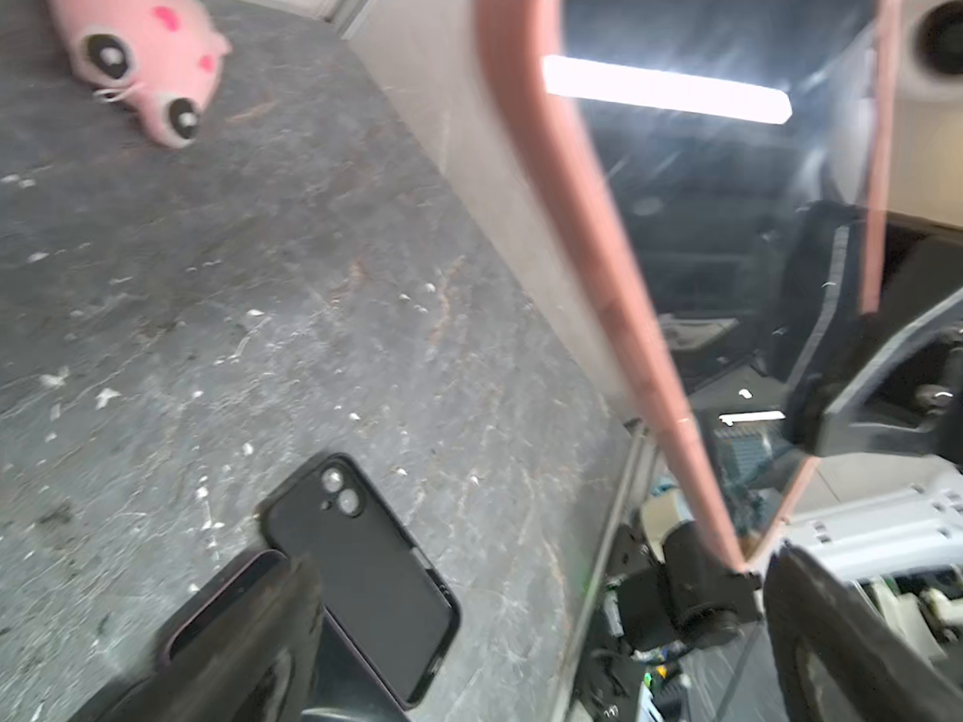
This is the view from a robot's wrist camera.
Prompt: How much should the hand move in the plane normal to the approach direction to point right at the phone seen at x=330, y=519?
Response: Move 14.3 cm left and 19.5 cm down.

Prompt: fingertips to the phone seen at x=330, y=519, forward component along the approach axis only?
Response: Roughly 18.7 cm.

